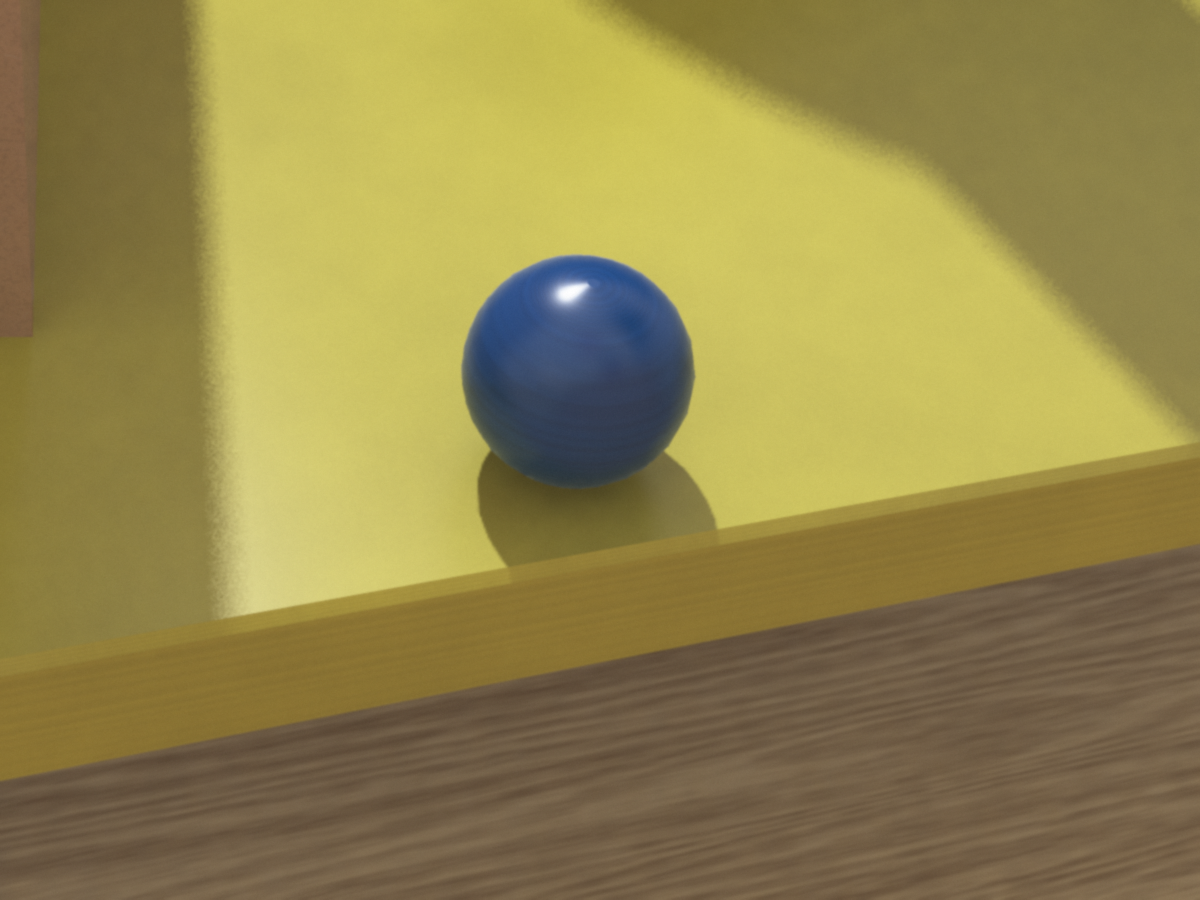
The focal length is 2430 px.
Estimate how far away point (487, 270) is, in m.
0.461
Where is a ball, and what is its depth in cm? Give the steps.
Location: (578, 371)
Edges: (526, 268), (629, 475)
Size in the image = sqrt((629 - 526)^2 + (475 - 268)^2) = 231 px
Real size ≈ 3.9 cm
Depth = focal length * real size / size in the image = 2430 * 3.9 / 231 = 41.0 cm
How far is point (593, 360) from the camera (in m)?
0.394
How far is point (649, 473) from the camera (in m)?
0.427
